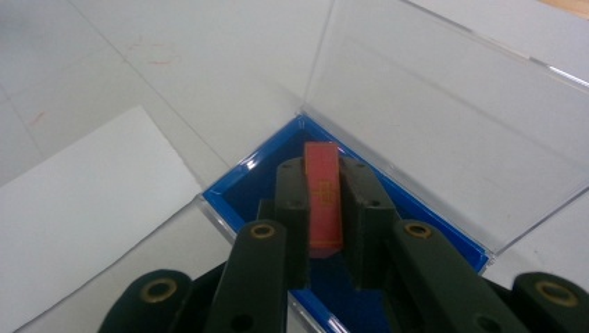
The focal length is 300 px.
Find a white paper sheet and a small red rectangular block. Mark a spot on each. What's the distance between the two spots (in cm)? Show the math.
White paper sheet: at (89, 203), depth ≈ 19.4 cm
Small red rectangular block: at (321, 153), depth ≈ 10.3 cm
Offset in the image plane ≈ 14.5 cm
Depth offset = 19.4 − 10.3 = 9.1 cm
Straight-line distance = √(offset in the image plane² + depth offset²) = √(14.5² + 9.1²) = 17.1 cm
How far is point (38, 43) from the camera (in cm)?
28.0
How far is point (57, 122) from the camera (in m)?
0.23
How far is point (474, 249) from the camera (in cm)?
14.8
